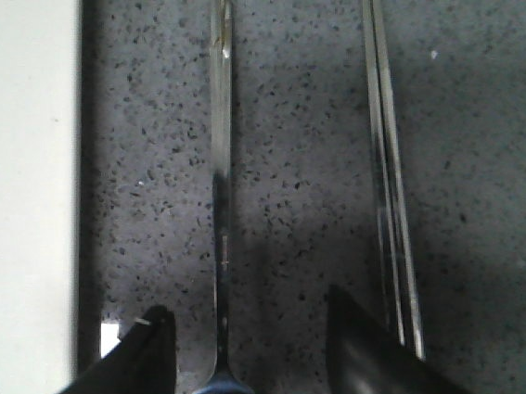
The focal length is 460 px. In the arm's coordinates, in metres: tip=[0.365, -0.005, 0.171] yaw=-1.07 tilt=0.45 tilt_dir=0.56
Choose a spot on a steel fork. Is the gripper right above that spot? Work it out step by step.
Steel fork: at (221, 233)
Going straight down, the gripper lands at: (259, 311)
Offset right in the picture ≈ -0.013 m
Offset up in the picture ≈ 0.030 m
Picture right, in the arm's axes = (cos(yaw), sin(yaw)) = (cos(-1.07), sin(-1.07)) = (0.480, -0.877)
Picture up, in the arm's axes = (-sin(yaw), cos(yaw)) = (0.877, 0.480)
Move = offset right × picture right + offset up × picture up = -0.013 × (0.480, -0.877) + 0.030 × (0.877, 0.480) = (0.020, 0.026) m
Target = tip + move = (0.365, -0.005) + (0.020, 0.026) = (0.385, 0.021) m
Length of the move = √(0.020² + 0.026²) = 0.033 m
Lined up (within 0.02 m)? 0.033 ≥ 0.02, so no
